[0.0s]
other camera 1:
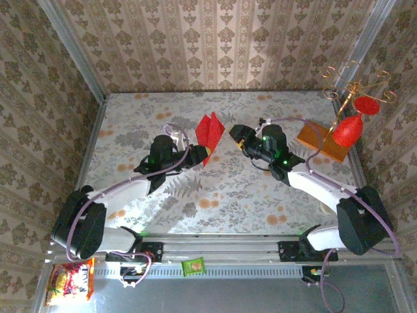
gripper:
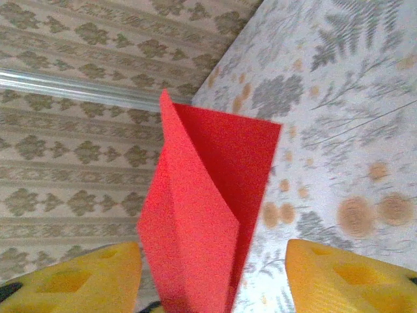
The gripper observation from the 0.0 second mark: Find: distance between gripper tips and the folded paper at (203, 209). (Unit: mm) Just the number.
58
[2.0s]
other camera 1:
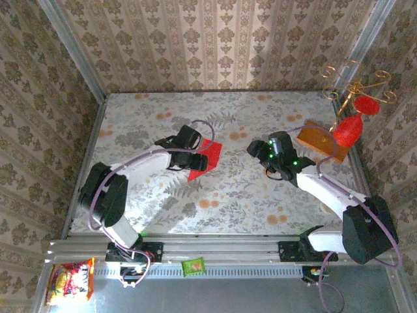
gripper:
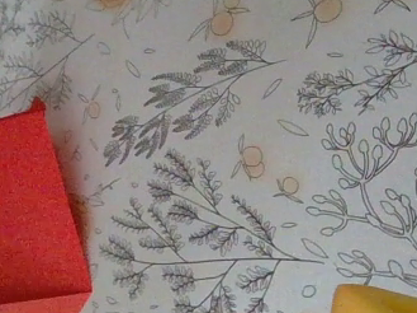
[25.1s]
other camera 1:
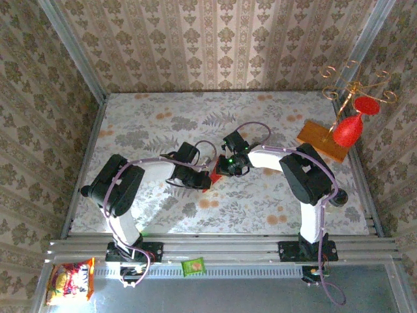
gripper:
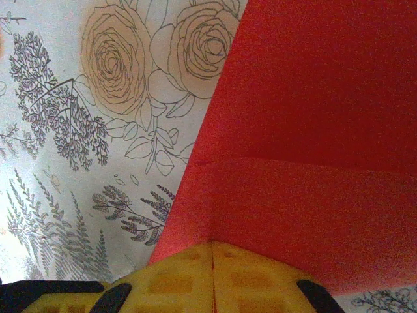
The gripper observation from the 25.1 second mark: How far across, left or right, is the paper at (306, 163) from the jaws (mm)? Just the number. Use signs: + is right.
23
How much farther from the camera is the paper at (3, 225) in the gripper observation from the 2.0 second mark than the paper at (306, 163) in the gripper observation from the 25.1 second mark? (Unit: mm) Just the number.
211
